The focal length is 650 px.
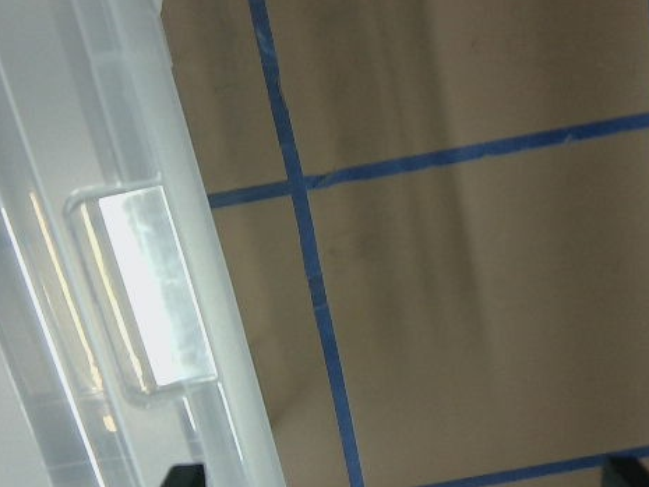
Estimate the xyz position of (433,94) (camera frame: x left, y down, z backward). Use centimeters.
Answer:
(-6.8, -9.3, -40.2)

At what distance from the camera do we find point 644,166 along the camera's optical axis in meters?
0.41

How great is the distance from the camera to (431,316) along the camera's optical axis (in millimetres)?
439

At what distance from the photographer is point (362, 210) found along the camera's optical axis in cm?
42.1

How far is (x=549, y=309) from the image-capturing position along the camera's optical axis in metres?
0.44

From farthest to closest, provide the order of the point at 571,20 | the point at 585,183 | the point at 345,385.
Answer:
the point at 345,385 → the point at 585,183 → the point at 571,20

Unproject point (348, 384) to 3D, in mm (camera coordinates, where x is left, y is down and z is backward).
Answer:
(-17, 98, -453)

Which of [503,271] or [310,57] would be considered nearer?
[310,57]

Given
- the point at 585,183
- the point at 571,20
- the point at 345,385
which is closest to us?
the point at 571,20

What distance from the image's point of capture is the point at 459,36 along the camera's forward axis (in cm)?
39.3

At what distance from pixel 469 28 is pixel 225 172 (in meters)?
0.17

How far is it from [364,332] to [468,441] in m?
0.11

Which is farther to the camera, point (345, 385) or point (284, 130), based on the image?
point (345, 385)

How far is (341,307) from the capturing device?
438mm

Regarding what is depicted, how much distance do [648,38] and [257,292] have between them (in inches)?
11.61

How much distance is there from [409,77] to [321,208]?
0.10 metres

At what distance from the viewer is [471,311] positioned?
438 mm

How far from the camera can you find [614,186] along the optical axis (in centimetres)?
41.5

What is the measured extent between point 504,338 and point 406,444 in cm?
10.4

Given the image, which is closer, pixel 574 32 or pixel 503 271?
pixel 574 32

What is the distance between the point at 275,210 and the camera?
1.382 ft

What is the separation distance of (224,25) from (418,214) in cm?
16.7

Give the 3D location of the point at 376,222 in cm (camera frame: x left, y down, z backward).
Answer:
(-3.4, -1.4, -42.3)
